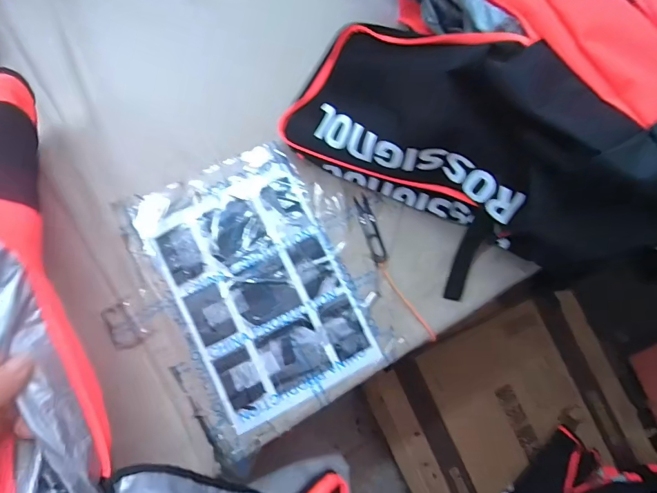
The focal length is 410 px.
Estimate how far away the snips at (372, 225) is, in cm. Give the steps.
Opposite edges: (361, 195), (384, 263)
True size ≈ 10.0 cm
Size in the image = sqrt((384 - 361)^2 + (263 - 195)^2) = 72 px
Depth = focal length * true size / size in the image = 410 * 10.0 / 72 = 56.9 cm
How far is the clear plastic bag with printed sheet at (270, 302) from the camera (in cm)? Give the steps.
Opposite edges: (211, 165), (315, 410)
True size ≈ 35.6 cm
Size in the image = sqrt((315 - 211)^2 + (410 - 165)^2) = 266 px
Depth = focal length * true size / size in the image = 410 * 35.6 / 266 = 54.9 cm
